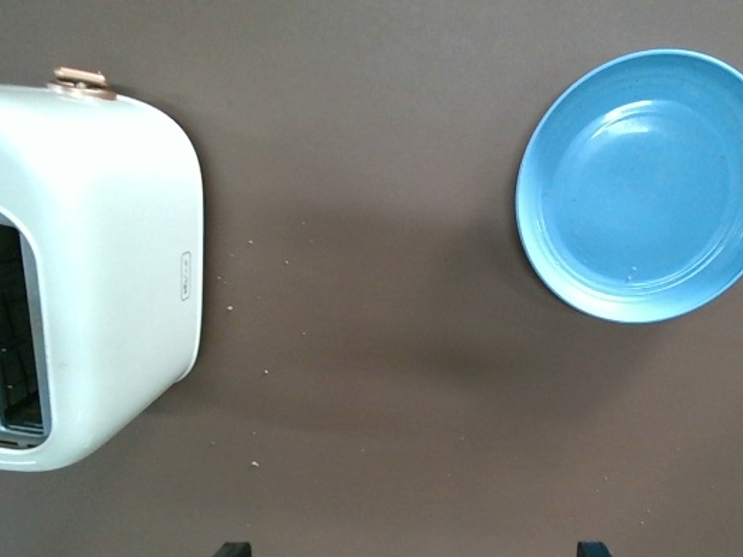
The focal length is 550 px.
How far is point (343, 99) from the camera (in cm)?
40.7
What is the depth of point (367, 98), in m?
0.406
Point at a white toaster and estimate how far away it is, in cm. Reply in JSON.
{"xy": [94, 271], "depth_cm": 30.8}
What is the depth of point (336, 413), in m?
0.508
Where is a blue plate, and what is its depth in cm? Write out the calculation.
Pixel: (650, 186)
Opposite edges: (560, 96), (739, 275)
Apparent size = √((739 − 560)² + (275 − 96)²) = 253 px
True size ≈ 19.6 cm
Distance = focal length × true size / apparent size = 550 × 19.6 / 253 = 42.6 cm
